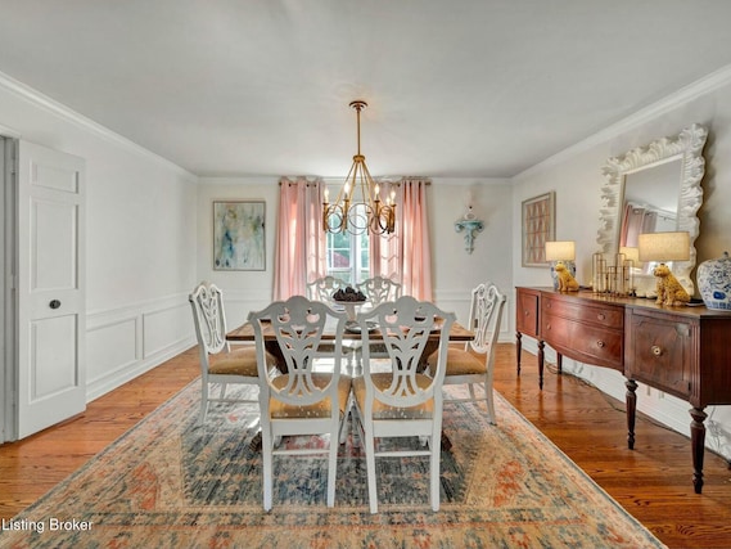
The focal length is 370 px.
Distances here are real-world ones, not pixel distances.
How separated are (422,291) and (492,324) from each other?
2566 millimetres

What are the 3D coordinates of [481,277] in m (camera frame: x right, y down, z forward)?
(1.71, 0.04, 5.53)

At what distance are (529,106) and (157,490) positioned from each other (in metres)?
3.59

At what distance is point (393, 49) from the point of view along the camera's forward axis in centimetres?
212

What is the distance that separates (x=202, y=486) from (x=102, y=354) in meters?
2.15

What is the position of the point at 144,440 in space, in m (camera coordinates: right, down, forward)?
(-1.52, 1.14, 2.54)

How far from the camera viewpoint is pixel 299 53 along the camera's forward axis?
214 centimetres

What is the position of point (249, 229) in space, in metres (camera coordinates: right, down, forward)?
(-1.68, -0.65, 5.39)

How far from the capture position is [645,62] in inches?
90.3

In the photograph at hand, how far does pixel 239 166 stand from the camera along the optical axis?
478 cm

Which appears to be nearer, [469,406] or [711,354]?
[711,354]

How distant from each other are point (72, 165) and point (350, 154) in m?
2.57

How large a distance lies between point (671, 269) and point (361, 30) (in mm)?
2676

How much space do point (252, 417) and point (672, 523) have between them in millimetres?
2628

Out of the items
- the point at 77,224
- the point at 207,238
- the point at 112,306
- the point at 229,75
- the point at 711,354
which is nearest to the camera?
the point at 711,354

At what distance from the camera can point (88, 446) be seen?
97.4 inches

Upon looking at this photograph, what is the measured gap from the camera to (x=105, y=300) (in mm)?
3503

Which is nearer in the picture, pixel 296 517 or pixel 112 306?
pixel 296 517

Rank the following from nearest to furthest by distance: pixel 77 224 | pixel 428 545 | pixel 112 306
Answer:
pixel 428 545
pixel 77 224
pixel 112 306

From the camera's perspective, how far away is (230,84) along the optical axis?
2524mm

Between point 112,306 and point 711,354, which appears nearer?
point 711,354

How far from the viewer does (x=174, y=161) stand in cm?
455

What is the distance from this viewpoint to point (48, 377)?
2734mm
